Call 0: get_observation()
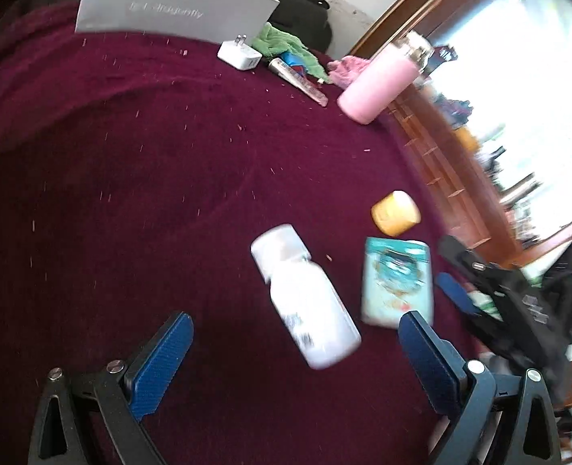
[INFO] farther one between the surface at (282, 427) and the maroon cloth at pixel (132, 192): the maroon cloth at pixel (132, 192)
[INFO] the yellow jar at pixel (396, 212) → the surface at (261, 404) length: 20.5 centimeters
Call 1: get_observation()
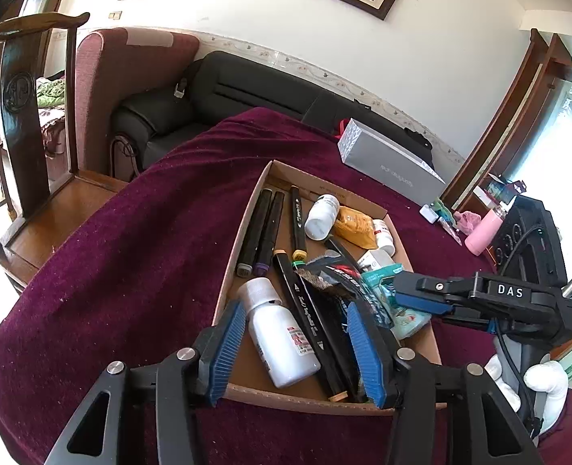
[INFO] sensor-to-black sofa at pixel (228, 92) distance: 134.4 centimeters
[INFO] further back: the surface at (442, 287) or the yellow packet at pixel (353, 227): the yellow packet at pixel (353, 227)
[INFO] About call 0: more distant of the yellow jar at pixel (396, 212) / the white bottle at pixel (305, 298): the yellow jar
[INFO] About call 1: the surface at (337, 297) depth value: 18.4 centimeters
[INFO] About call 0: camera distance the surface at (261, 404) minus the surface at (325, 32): -94.7 centimeters
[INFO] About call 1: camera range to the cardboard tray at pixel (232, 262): 17.8 centimeters
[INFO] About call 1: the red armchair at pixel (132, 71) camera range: 86.3 centimeters
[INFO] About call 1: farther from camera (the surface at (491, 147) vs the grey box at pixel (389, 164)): the surface at (491, 147)
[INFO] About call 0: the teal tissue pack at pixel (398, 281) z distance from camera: 17.1 centimeters
